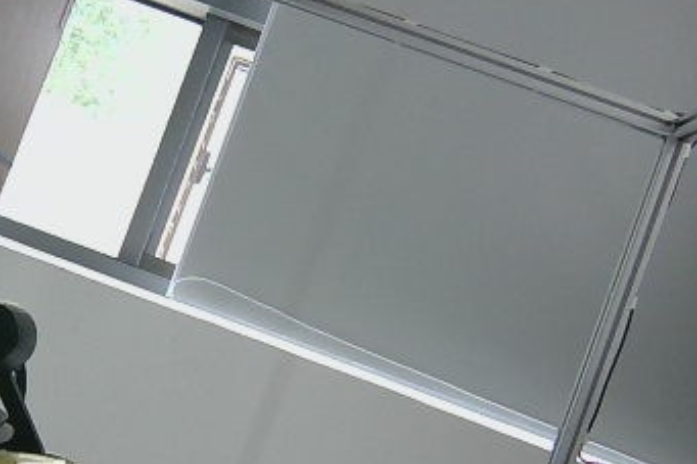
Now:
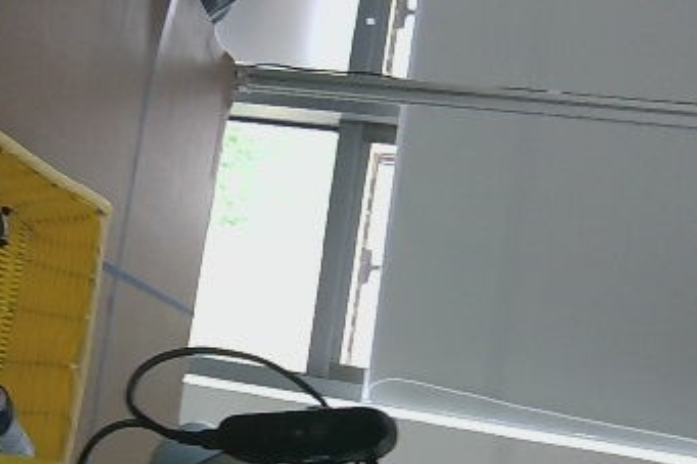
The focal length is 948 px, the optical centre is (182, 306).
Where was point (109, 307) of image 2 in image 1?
out of view
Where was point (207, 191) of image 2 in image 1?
[49, 39]
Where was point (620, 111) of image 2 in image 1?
[462, 60]
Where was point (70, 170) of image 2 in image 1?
out of view
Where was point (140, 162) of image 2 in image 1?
out of view
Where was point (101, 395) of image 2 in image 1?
out of view
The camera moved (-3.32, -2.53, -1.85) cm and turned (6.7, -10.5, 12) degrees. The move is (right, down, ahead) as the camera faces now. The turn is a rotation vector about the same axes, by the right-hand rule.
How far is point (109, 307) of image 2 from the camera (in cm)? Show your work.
In image 1: out of view, so can't triangulate
Estimated depth ≈ 109.5 cm
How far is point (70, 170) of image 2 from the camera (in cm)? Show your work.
In image 1: out of view, so can't triangulate
Estimated depth ≈ 93.1 cm
